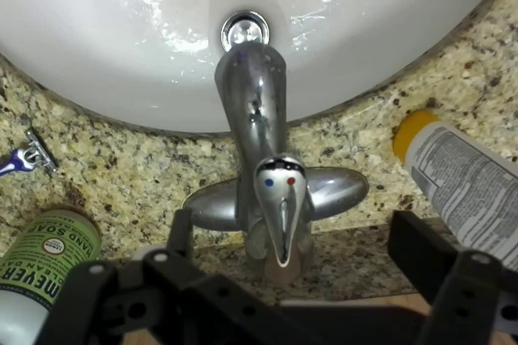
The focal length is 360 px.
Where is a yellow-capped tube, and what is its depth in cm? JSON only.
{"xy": [478, 192], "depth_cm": 19.7}
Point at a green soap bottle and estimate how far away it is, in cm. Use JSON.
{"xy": [43, 261], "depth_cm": 27.5}
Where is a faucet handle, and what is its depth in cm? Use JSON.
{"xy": [282, 207], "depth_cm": 17.7}
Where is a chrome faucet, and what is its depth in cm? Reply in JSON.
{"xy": [255, 99], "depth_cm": 20.1}
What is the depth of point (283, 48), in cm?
26.2
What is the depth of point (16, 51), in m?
0.28
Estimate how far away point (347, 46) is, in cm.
25.9
